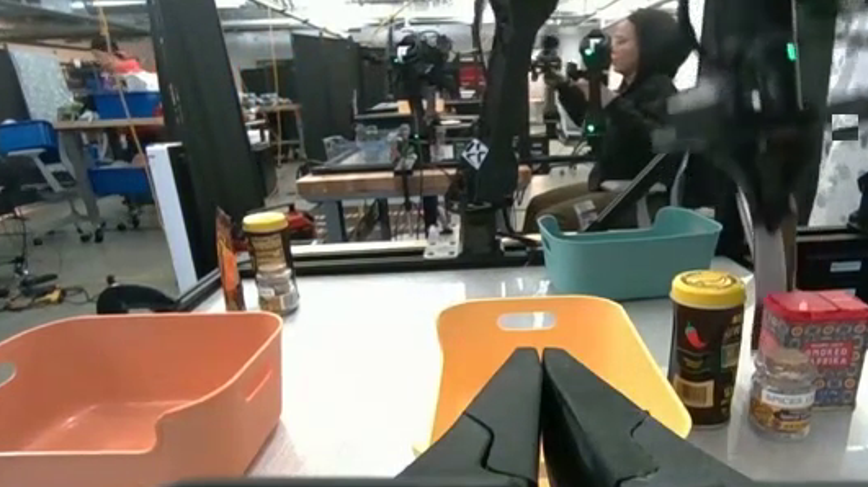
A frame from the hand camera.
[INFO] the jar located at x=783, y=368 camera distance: 36.0cm
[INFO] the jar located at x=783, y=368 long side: 6.5cm
